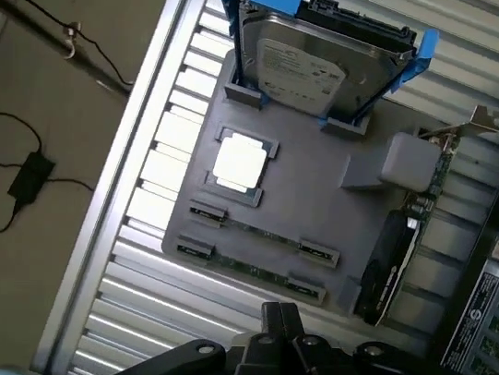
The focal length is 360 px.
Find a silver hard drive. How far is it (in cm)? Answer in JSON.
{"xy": [311, 67], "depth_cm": 23.9}
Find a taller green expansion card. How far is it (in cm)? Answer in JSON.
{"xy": [398, 252], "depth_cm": 27.3}
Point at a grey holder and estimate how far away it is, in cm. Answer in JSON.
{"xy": [325, 197], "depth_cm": 34.5}
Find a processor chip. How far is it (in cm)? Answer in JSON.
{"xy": [240, 163], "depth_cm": 33.3}
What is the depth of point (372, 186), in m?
0.26
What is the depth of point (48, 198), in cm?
120.3
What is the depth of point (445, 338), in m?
0.34
